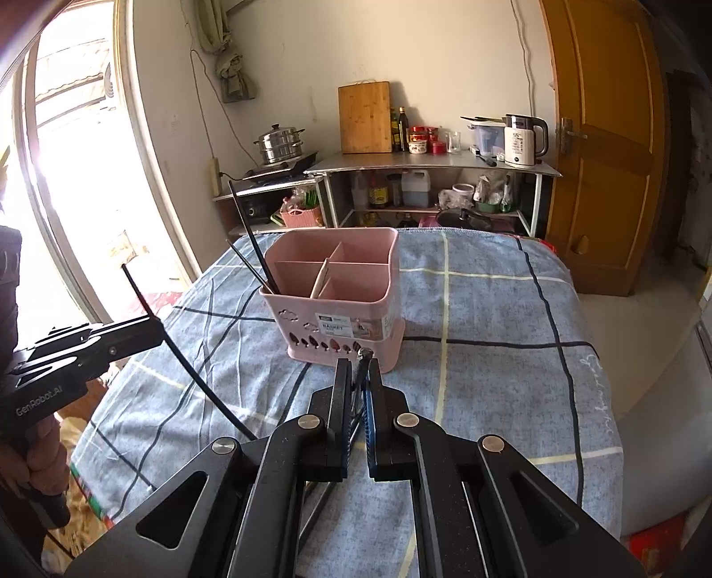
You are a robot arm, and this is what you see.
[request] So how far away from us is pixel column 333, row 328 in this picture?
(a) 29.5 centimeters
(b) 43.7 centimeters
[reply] a
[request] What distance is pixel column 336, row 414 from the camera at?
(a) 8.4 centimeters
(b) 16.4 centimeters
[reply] a
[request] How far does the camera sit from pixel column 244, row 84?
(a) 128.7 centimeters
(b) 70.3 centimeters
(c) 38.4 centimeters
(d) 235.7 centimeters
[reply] a
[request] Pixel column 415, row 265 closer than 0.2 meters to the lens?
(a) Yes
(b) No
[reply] b
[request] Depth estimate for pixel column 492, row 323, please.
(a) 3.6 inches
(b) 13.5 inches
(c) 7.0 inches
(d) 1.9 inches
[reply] b
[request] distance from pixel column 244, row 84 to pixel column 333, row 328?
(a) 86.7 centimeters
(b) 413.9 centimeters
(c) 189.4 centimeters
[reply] c
